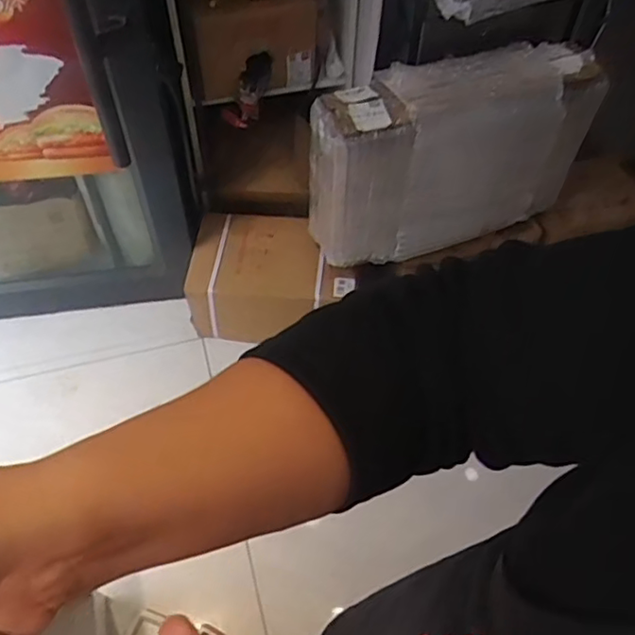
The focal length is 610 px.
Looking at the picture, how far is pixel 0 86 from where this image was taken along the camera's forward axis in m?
1.185

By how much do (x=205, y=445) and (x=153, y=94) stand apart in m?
1.218

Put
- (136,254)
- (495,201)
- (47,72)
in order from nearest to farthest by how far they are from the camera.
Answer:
(47,72)
(495,201)
(136,254)

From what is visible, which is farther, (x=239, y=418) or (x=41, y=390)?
(x=41, y=390)

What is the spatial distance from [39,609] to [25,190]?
1.517 metres

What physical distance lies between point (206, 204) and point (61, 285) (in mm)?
439

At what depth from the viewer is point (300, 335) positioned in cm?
30.4

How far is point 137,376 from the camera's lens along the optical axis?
1.596m

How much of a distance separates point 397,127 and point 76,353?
1.033m

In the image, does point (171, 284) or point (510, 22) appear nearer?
point (510, 22)

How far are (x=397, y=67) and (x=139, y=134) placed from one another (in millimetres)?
571

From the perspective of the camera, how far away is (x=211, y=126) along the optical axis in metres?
1.453

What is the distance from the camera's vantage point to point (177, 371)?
1.628m

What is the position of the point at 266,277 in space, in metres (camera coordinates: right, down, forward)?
(-0.128, -0.102, 1.546)

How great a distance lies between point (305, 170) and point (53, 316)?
783mm

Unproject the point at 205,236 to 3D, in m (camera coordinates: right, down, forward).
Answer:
(-0.305, -0.220, 1.660)

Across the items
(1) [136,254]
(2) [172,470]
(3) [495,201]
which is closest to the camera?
(2) [172,470]

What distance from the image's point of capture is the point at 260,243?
157.7cm

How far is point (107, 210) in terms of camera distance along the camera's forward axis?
1545 millimetres

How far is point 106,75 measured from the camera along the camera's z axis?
3.739ft

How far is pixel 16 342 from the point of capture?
1620mm

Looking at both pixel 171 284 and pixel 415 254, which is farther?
pixel 171 284

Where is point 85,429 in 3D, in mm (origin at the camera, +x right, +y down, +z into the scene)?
(-597, 288, 1571)
